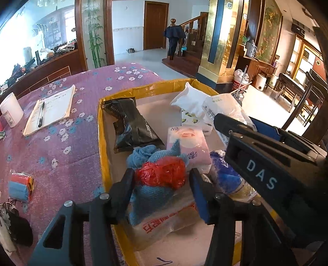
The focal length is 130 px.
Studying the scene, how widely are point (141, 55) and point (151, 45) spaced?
1.00 meters

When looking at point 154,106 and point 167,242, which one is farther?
point 154,106

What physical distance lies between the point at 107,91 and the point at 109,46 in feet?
2.87

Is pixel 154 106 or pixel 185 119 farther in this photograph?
pixel 154 106

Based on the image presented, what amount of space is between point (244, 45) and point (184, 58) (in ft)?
4.97

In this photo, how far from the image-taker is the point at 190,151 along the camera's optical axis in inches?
5.99

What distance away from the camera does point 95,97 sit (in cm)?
31.0

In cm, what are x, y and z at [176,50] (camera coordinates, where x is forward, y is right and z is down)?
(271.5, 32.1, -204.7)

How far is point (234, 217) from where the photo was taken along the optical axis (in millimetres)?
52

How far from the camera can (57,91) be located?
13.40 inches

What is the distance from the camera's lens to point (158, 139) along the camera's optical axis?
193 mm

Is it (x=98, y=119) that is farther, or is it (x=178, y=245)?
(x=98, y=119)

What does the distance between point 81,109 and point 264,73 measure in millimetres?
3928

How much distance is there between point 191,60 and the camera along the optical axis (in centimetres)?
246.2

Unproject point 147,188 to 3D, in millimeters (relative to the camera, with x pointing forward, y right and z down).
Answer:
(98, -14, 45)

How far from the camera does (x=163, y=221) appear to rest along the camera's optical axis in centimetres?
11.3

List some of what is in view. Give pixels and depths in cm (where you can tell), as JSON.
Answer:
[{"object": "pen", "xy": [41, 115]}, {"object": "blue-and-red roll pack", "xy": [19, 186]}, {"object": "white cup", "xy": [10, 109]}, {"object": "black pouch", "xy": [131, 125], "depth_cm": 18.3}, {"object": "pink tissue pack", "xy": [188, 140], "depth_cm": 16.9}, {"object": "yellow-rimmed cardboard box", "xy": [100, 129], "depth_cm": 17.6}]

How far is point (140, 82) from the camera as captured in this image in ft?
1.20
